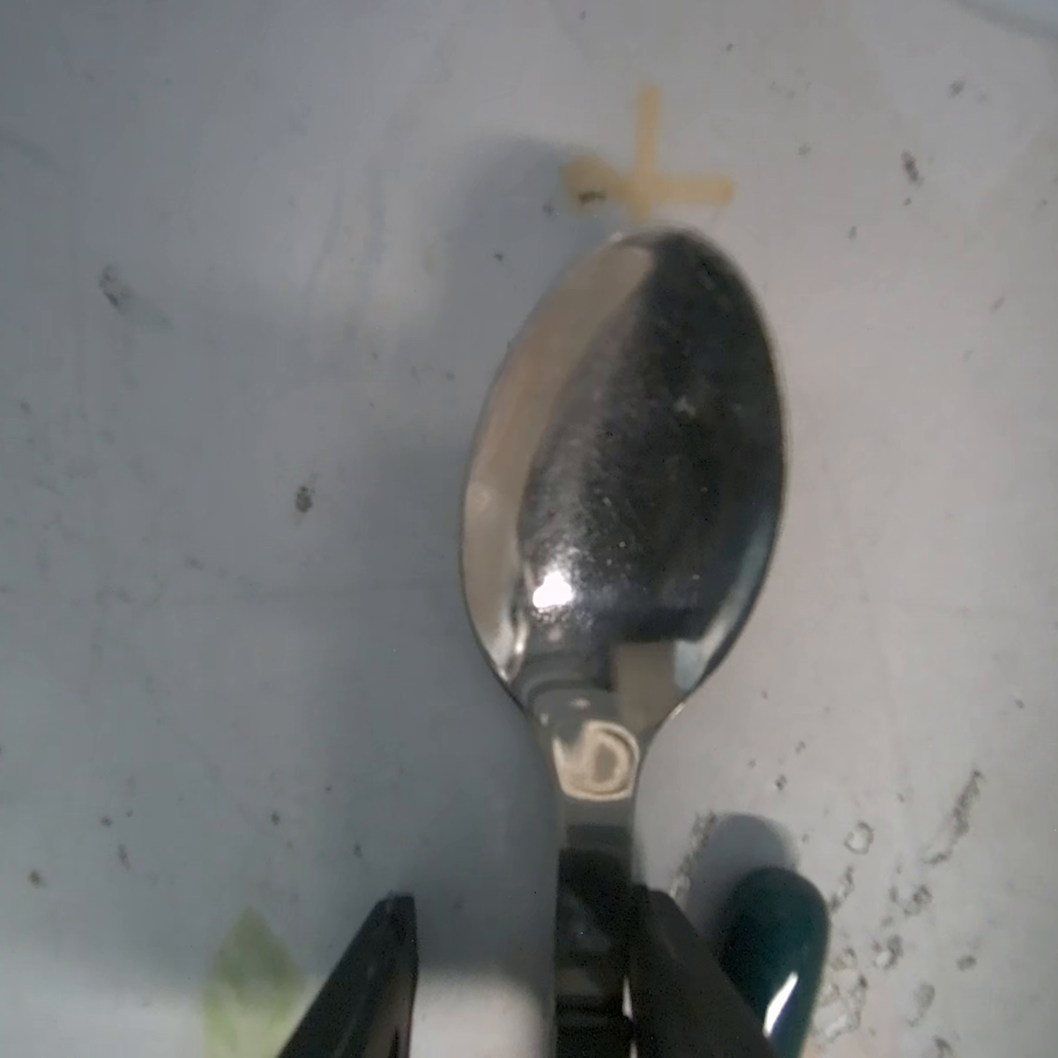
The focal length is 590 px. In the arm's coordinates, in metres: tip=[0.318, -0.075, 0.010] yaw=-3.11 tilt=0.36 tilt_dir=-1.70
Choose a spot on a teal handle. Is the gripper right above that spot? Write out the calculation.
Teal handle: pixel (770, 935)
Where the gripper would land: (524, 892)
Offset right in the picture ~ 0.038 m
Offset up in the picture ~ -0.003 m
Picture right, in the arm's axes = (cos(yaw), sin(yaw)) = (cos(-3.11), sin(-3.11)) = (-1.000, -0.032)
Picture up, in the arm's axes = (-sin(yaw), cos(yaw)) = (0.032, -1.000)
Move = offset right * picture right + offset up * picture up = 0.038 * (-1.000, -0.032) + (-0.003) * (0.032, -1.000) = (-0.038, 0.002) m
New position = tip + move = (0.318, -0.075) + (-0.038, 0.002) = (0.280, -0.073) m
Length of the move = sqrt((-0.038)**2 + 0.002**2) = 0.038 m
Lined up (within 0.02 m)? 0.038 >= 0.02, so no
